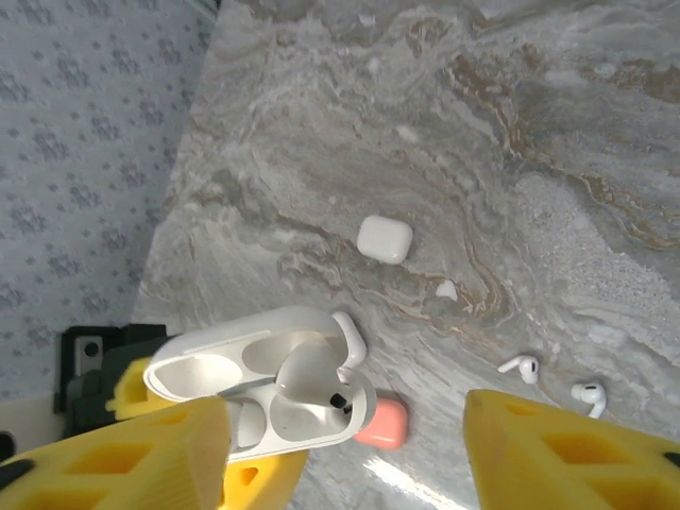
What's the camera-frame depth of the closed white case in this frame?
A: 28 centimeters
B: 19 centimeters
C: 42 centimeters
C

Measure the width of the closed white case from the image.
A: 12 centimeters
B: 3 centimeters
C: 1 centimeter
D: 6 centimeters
D

